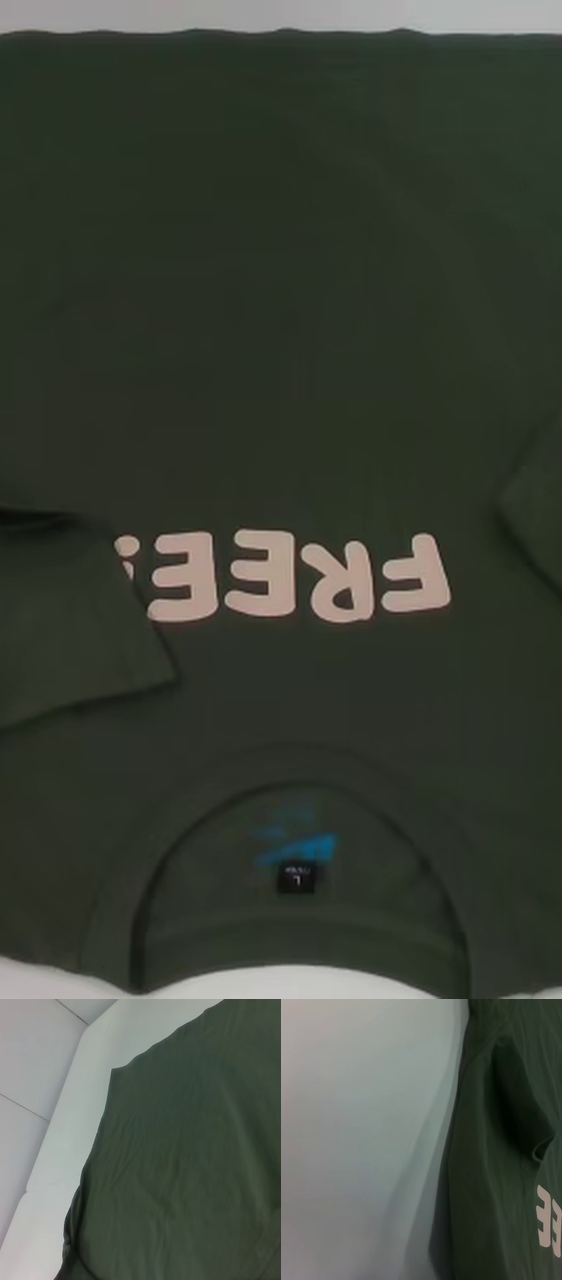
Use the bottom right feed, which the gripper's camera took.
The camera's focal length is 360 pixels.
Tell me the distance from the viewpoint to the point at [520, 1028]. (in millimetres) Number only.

348

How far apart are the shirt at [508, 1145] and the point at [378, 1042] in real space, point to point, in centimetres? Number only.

14.6

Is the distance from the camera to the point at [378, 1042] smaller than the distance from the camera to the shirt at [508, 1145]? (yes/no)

yes

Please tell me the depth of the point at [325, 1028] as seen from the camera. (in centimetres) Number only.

15.4

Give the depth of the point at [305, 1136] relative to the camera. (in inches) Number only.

5.5

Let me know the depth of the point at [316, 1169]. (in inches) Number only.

5.5

